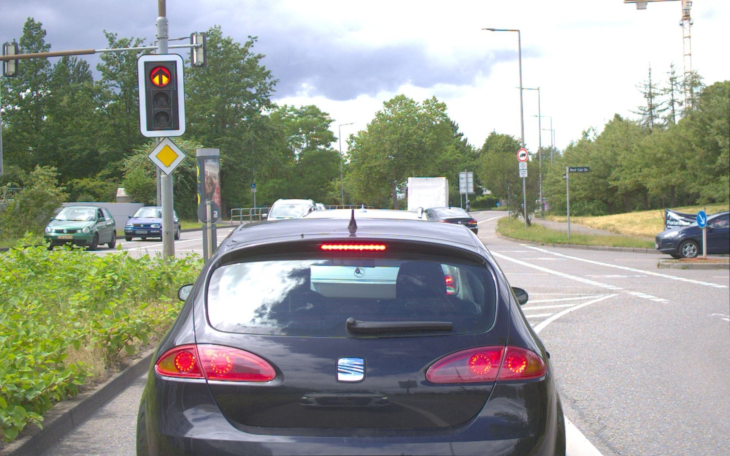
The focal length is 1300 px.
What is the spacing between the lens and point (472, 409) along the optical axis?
4828 millimetres

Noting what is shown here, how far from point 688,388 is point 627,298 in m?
10.2

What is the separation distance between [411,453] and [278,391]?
552 mm

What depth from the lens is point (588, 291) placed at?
76.0ft

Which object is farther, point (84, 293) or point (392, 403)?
point (84, 293)

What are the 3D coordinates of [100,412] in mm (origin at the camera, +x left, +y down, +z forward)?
(1855, 1330, 9213)

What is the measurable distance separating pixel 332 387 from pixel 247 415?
13.1 inches

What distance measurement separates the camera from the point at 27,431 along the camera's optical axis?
6.79m

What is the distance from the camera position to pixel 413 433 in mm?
4793

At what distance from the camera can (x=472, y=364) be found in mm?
4865

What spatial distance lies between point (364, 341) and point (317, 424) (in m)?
0.36

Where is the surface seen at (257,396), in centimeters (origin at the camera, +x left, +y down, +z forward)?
(39, 63, 479)

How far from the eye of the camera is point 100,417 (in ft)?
30.1

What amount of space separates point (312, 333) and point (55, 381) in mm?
3611

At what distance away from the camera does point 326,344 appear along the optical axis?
4894 millimetres

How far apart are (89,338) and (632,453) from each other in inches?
196

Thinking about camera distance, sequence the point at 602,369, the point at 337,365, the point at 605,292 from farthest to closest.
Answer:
the point at 605,292 > the point at 602,369 > the point at 337,365

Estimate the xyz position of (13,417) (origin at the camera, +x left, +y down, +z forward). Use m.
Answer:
(1.87, 1.03, 6.97)

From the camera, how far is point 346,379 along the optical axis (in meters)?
4.79

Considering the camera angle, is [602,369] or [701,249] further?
[701,249]

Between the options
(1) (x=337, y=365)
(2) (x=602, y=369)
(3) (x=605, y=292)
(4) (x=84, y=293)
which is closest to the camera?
(1) (x=337, y=365)

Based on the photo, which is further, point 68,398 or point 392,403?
point 68,398

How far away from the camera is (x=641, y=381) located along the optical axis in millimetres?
11530
